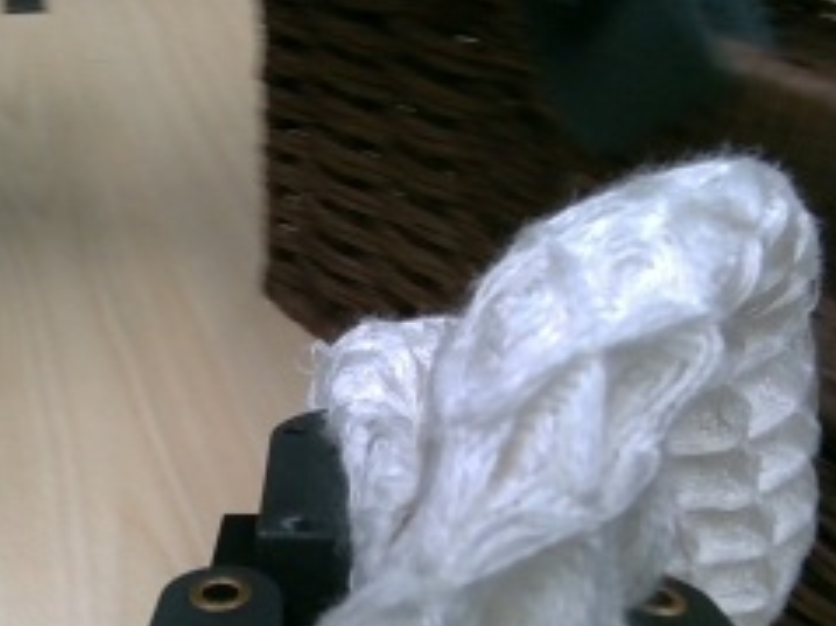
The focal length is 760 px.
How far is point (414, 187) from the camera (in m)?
0.18
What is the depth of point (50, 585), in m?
0.18
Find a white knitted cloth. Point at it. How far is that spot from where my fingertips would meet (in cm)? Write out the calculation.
Where the fingertips would meet: pixel (377, 460), depth ≈ 11.2 cm
White knitted cloth: pixel (571, 424), depth ≈ 6.3 cm
Forward = object depth - fingertip depth = 6.3 - 11.2 = -4.9 cm
Right of the fingertips ≈ 1.2 cm
Down from the fingertips ≈ -0.6 cm
Total distance = √(forward² + right² + down²) = √((-4.9)² + 1.2² + (-0.6)²) = 5.1 cm
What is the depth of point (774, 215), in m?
0.07
